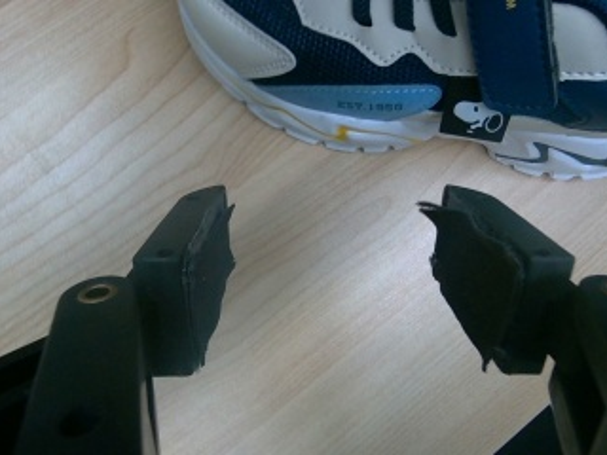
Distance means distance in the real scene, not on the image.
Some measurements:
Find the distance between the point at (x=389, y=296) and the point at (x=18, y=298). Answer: 16.4 centimeters
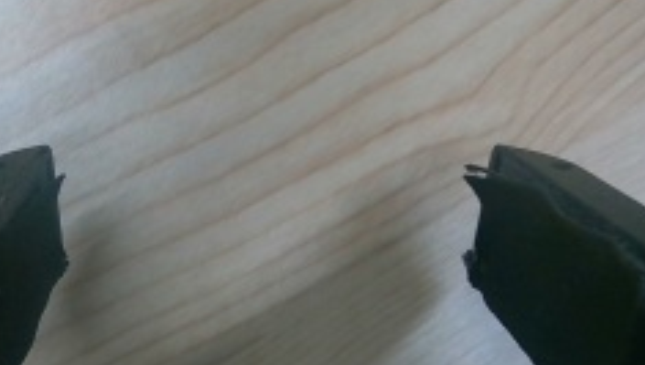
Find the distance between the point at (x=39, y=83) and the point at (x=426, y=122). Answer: 7.6 centimeters
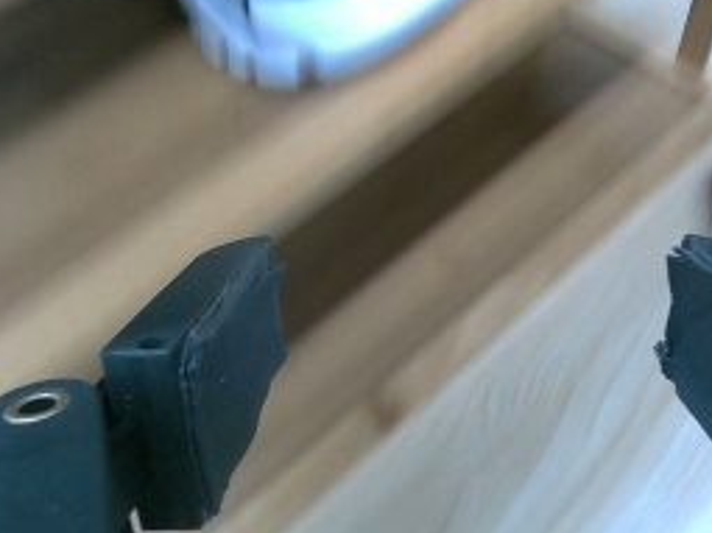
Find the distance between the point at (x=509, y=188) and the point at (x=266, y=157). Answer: 24.3 centimeters
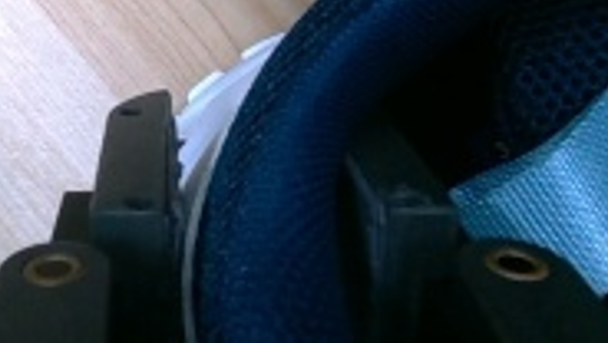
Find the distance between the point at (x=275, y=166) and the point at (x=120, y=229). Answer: 1.8 centimeters
